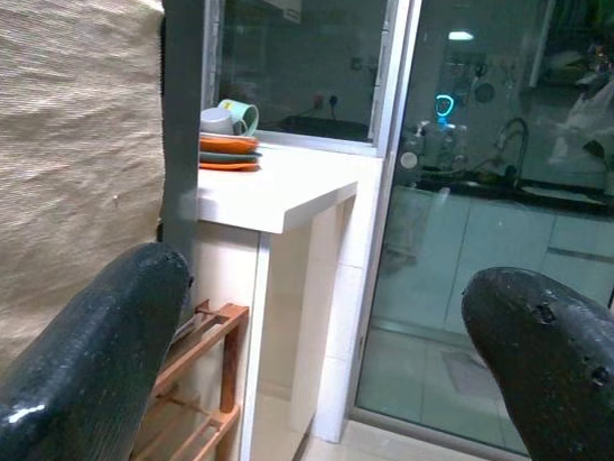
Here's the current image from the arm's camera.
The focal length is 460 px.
The distance from the camera to point <366, 404> is 131.0cm.
Point <312, 226> appears at a camera distance of 85.4cm.
Point <372, 443> sits 123.1cm from the camera.
Looking through the camera, point <232, 357> is about 68.3cm away.
The image puts point <194, 167> at a depth of 48.9cm.
For point <96, 149> versus point <418, 29>, closer to the camera is point <96, 149>.
